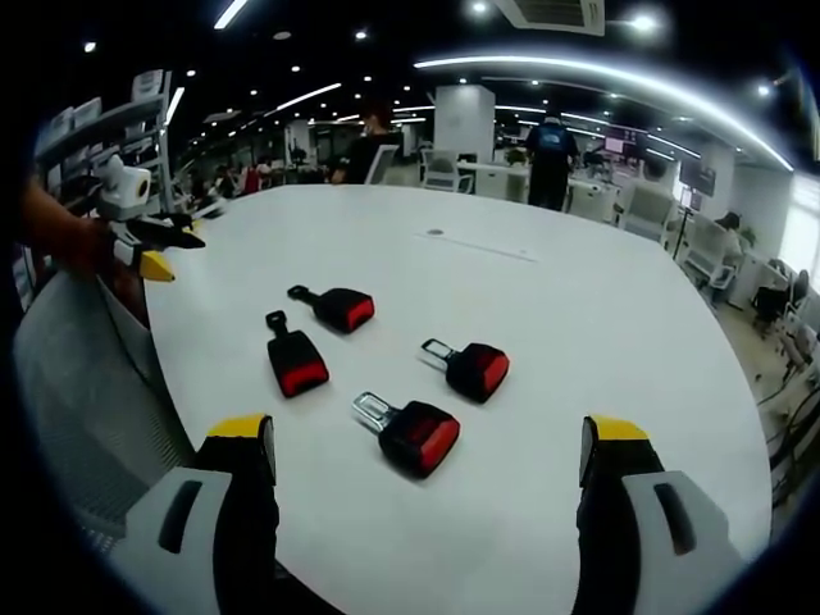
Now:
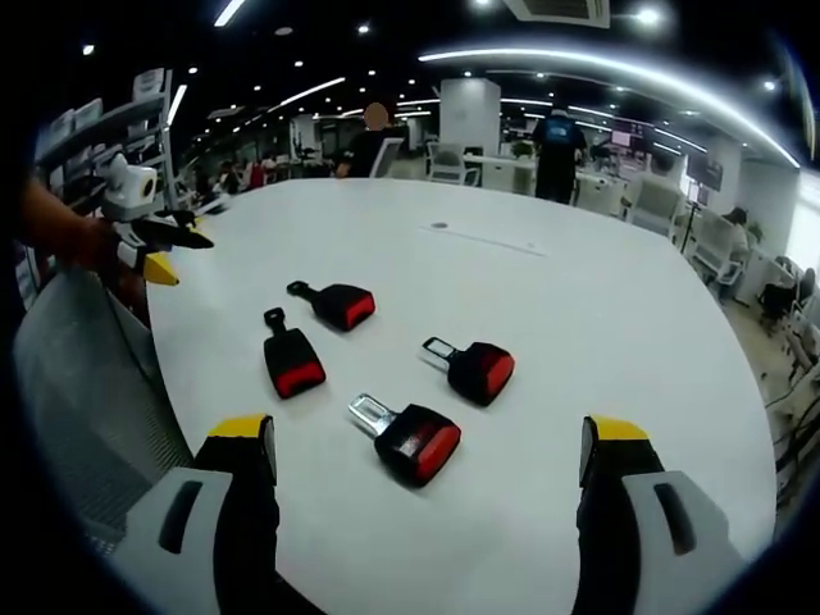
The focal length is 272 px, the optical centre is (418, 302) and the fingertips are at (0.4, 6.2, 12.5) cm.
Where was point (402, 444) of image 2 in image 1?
[404, 437]
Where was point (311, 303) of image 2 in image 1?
[312, 306]
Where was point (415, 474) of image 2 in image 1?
[418, 466]
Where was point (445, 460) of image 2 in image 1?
[445, 453]
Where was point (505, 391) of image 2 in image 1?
[501, 389]
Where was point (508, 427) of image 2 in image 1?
[504, 423]
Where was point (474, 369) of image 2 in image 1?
[471, 369]
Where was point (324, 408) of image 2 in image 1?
[329, 405]
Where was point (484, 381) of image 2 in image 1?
[481, 379]
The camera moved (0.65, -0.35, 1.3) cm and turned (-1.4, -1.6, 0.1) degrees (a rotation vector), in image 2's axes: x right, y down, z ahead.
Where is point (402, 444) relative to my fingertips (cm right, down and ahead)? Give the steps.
In image 1: (404, 437)
Lens distortion: too large to triangulate
Depth by eye ≈ 15.9 cm
Right of the camera ≈ -1.1 cm
Down from the camera ≈ 9.2 cm
From the fingertips = (right, down, depth) - fingertips = (-1.1, 9.2, 15.9) - (0.4, 6.2, 12.5) = (-1.5, 3.0, 3.4) cm
Would the fingertips close on that exact spot? no
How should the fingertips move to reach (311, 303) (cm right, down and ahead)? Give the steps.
In image 1: (312, 306)
Lens distortion: too large to triangulate
Depth by eye ≈ 31.8 cm
Right of the camera ≈ -13.2 cm
Down from the camera ≈ 0.1 cm
From the fingertips = (right, down, depth) - fingertips = (-13.2, 0.1, 31.8) - (0.4, 6.2, 12.5) = (-13.6, -6.1, 19.3) cm
Would the fingertips close on that exact spot? no
